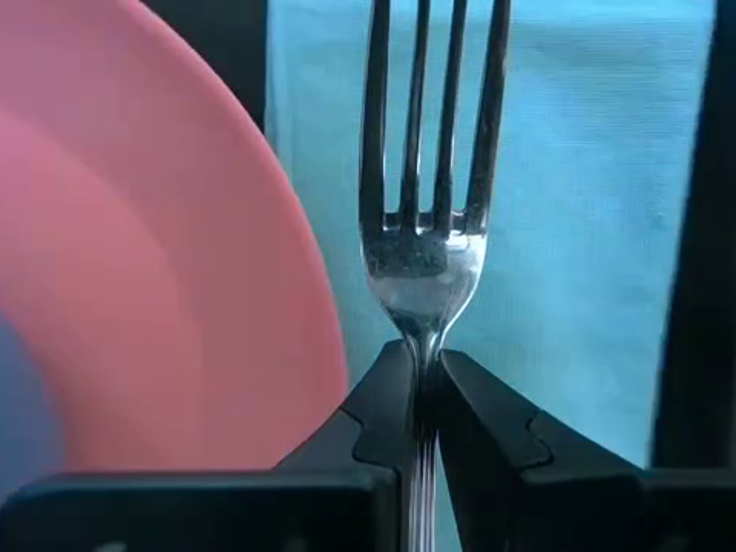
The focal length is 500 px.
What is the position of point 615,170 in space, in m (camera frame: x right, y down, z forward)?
(0.070, -0.030, 0.138)

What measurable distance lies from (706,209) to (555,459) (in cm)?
11.8

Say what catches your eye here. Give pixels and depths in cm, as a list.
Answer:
- fork [423,270]: 10.4 cm
- napkin [575,215]: 14.0 cm

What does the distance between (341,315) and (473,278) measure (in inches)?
1.94

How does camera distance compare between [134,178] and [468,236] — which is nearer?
[468,236]

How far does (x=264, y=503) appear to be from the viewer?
3.5 cm

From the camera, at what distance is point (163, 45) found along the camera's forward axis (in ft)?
0.422

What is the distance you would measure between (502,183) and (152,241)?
0.329 ft

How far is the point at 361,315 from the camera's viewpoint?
14.3 centimetres

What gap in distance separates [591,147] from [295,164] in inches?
3.25

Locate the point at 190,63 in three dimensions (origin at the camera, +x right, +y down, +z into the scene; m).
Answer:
(-0.045, -0.055, 0.129)

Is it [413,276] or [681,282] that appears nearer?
[413,276]

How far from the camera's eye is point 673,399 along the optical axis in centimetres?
14.7

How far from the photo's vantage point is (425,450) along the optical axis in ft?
0.304

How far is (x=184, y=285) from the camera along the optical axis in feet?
0.468

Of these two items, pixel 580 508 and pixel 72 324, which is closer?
pixel 580 508

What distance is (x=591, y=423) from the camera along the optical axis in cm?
14.8

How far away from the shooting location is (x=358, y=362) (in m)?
0.144
